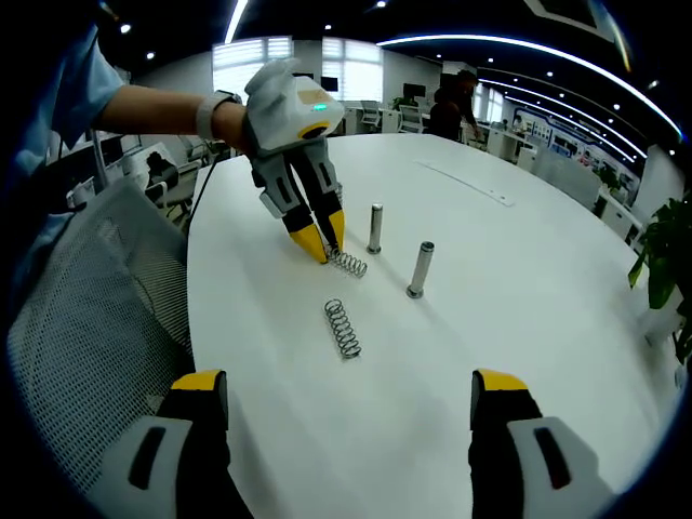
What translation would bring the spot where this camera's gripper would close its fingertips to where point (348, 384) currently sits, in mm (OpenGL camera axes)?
(-5, -25, -28)

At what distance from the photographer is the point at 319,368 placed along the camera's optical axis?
0.16m

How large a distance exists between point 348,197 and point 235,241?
0.20m

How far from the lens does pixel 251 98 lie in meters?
0.13

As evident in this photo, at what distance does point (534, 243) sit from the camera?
0.30m

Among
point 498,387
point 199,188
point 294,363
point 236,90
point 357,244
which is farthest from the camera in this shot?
point 236,90

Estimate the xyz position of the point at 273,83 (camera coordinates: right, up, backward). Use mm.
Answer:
(-56, 132, -117)

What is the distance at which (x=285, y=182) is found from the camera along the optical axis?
0.20 meters

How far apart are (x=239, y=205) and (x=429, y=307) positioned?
1.170 ft

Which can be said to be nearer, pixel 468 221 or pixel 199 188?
pixel 468 221

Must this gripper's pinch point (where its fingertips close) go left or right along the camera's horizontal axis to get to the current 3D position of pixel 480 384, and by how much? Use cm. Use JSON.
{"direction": "right", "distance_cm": 5.6}

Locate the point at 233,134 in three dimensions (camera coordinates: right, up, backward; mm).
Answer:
(-115, 130, -174)

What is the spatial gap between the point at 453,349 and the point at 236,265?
0.25 meters

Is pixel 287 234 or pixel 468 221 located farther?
pixel 468 221

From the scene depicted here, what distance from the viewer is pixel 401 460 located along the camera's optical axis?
108mm

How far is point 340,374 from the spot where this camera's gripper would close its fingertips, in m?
0.04

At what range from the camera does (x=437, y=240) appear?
0.29 m

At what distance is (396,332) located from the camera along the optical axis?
18.8cm

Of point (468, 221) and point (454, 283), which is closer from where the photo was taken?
point (454, 283)

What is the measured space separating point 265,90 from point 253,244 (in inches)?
7.87

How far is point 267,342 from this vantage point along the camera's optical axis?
0.583 feet

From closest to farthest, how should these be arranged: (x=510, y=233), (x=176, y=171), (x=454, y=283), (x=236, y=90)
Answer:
1. (x=454, y=283)
2. (x=510, y=233)
3. (x=176, y=171)
4. (x=236, y=90)

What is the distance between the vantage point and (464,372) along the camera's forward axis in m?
0.15

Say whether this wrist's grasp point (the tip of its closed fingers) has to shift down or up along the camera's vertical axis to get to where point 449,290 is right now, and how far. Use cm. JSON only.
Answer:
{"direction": "up", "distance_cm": 3.8}

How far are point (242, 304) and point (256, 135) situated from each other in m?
0.16

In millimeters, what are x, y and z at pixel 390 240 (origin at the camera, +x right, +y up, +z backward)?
(52, 34, -288)

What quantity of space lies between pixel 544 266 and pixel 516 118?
7452 mm
